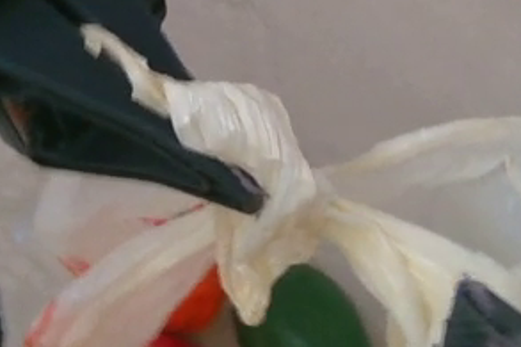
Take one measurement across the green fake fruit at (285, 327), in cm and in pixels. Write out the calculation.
Physical span ≈ 6.3 cm
Endpoints: (239, 340), (354, 309)
Apparent span = √((354 - 239)² + (340 - 309)²) = 119 px
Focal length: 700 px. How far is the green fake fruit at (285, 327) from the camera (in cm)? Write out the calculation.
Depth = focal length · physical span / apparent span = 700 · 6.3 / 119 = 37.1 cm
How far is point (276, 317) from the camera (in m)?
0.36
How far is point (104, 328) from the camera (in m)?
0.23
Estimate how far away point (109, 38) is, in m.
0.17
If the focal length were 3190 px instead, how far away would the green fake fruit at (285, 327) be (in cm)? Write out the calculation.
Depth = focal length · physical span / apparent span = 3190 · 6.3 / 119 = 168.9 cm
